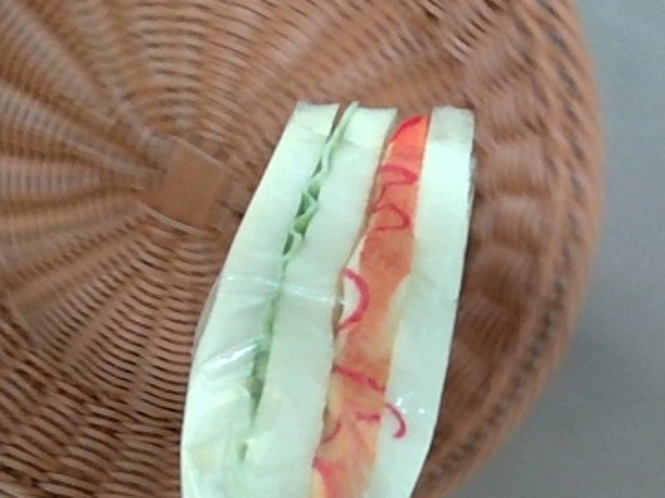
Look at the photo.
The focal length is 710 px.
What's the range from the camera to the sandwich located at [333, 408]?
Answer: About 0.140 meters
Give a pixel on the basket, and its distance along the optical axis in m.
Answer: [30, 204], 0.308 meters
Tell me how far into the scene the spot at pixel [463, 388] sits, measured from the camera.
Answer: About 0.257 meters
